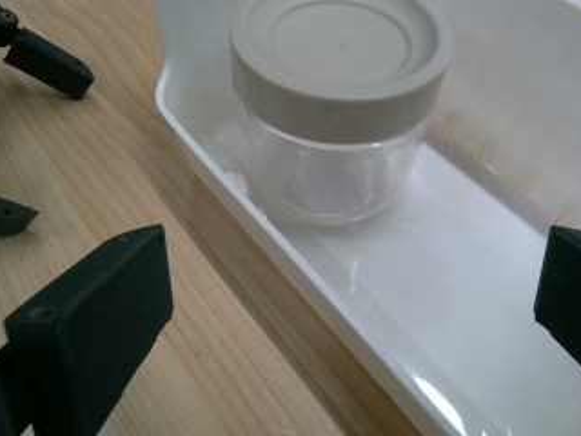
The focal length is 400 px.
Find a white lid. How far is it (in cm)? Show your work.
Location: (340, 60)
Opposite edges: (235, 71), (443, 71)
Size in the image = 443 − 235 = 208 px
Real size ≈ 6.9 cm
Distance = focal length × real size ÷ size in the image = 400 × 6.9 ÷ 208 = 13.3 cm
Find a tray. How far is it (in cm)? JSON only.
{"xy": [565, 144], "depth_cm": 18.1}
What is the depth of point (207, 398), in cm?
15.6
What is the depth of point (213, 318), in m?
0.17
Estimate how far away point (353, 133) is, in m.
0.13
